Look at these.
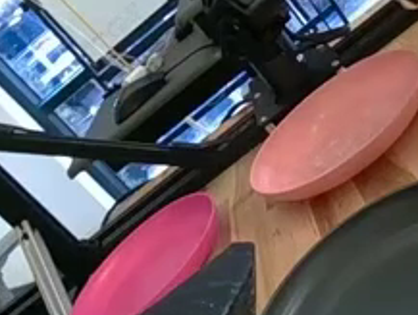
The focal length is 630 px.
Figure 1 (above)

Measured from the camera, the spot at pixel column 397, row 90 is 58 cm away.
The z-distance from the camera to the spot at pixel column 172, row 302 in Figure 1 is 8 cm.
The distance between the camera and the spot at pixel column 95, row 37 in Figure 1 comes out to 332 cm.
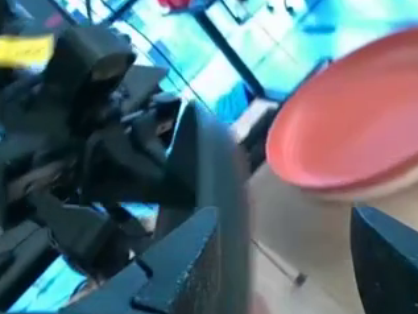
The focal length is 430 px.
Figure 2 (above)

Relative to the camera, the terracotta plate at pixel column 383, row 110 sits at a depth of 36 cm.
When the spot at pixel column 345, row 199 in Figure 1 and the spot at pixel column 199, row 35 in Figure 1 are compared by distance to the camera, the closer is the spot at pixel column 345, row 199 in Figure 1.
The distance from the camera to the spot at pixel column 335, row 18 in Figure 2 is 300 cm.
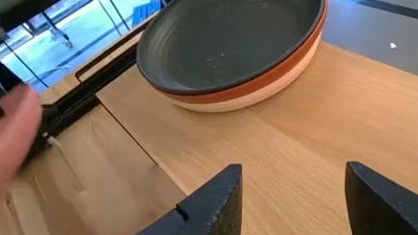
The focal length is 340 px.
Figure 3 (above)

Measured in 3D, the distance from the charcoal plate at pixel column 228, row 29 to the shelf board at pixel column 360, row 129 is 19 cm.
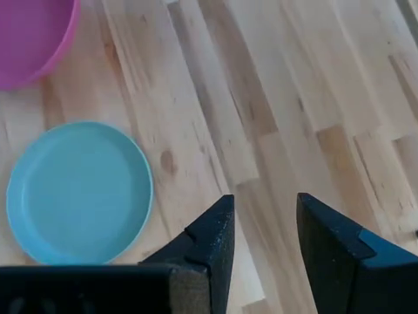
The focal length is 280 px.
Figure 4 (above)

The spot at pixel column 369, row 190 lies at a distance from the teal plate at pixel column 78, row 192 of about 38 cm.
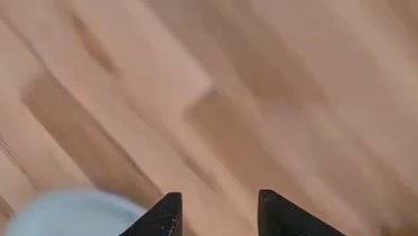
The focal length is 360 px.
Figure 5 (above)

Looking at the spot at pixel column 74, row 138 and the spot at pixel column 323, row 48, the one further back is the spot at pixel column 74, row 138.
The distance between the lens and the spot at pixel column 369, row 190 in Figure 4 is 34 cm.
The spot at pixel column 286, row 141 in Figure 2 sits 40 cm from the camera.
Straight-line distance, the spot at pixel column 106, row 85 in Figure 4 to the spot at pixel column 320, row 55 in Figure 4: 30 cm.
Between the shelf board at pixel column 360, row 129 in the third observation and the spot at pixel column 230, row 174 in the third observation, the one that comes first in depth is the spot at pixel column 230, row 174 in the third observation.
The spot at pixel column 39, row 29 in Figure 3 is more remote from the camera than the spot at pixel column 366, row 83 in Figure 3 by 308 cm.
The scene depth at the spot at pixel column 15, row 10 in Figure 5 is 28 cm.
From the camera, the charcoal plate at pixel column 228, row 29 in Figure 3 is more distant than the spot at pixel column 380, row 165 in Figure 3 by 15 cm.
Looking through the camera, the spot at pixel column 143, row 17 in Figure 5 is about 26 cm away.
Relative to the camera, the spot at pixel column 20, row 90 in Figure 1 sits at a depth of 348 cm.
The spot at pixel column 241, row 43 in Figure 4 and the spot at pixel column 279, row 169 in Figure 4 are 19 cm apart.
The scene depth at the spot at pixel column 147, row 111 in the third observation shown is 37 cm.
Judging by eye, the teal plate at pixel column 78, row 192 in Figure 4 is 39 cm from the camera.
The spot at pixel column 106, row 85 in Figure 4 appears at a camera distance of 41 cm.
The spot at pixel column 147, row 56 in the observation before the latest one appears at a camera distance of 41 cm.
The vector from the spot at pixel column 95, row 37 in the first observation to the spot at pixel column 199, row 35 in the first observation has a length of 220 cm.
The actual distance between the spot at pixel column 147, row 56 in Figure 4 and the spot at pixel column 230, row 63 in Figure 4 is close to 12 cm.
